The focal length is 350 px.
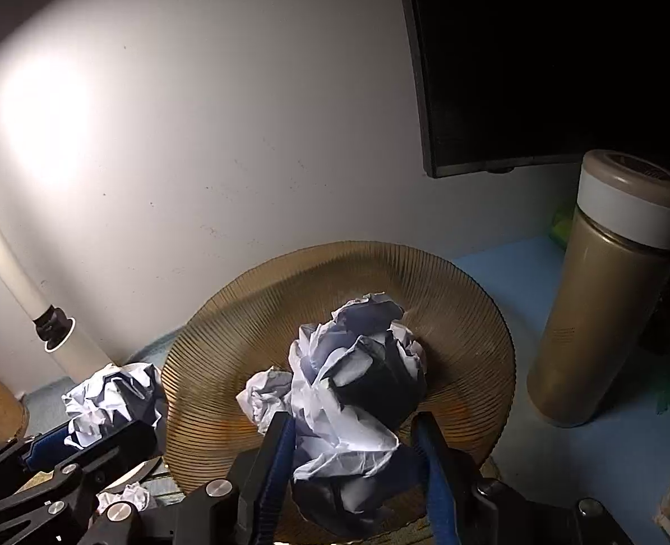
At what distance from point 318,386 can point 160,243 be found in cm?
28.3

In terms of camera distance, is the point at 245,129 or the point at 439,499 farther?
the point at 245,129

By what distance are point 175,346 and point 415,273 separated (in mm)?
222

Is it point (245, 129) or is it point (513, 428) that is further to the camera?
point (245, 129)

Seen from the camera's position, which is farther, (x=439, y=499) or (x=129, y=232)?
(x=129, y=232)

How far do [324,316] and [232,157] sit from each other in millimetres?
177

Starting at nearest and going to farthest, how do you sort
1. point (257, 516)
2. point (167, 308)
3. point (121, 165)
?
point (257, 516), point (121, 165), point (167, 308)

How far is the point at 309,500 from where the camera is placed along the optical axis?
8.3cm

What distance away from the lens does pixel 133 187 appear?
0.278m

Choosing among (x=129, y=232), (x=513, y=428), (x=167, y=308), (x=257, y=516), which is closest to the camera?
(x=257, y=516)

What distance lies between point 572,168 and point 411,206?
0.241 metres

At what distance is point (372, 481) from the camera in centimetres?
7.8

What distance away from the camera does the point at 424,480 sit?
0.081m

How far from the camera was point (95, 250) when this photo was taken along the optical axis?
0.295 m

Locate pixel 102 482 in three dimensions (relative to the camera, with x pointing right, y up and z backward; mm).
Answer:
(-93, -76, -93)

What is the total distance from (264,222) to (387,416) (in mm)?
266

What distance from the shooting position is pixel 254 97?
0.267m

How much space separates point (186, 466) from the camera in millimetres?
193

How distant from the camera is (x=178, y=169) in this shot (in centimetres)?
28.2

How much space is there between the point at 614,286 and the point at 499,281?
0.739 feet

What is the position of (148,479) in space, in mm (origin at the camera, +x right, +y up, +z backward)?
(-180, -182, -246)

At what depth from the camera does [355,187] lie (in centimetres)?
33.4

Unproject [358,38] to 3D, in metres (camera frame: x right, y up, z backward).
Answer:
(0.017, 0.209, -0.255)
